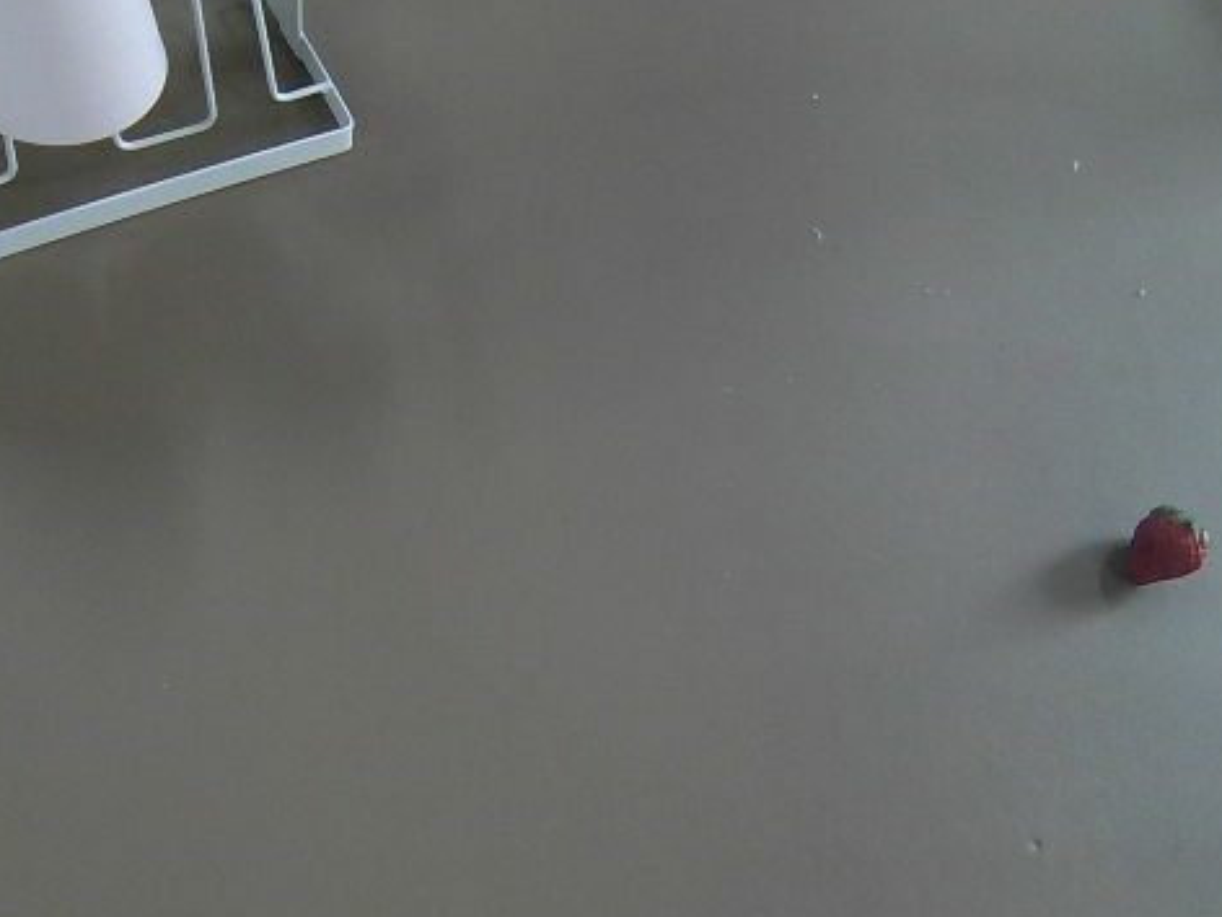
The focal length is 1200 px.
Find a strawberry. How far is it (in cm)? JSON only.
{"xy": [1168, 545], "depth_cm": 53.6}
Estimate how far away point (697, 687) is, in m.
0.497
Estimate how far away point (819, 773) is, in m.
0.494
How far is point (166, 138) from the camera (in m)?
0.530
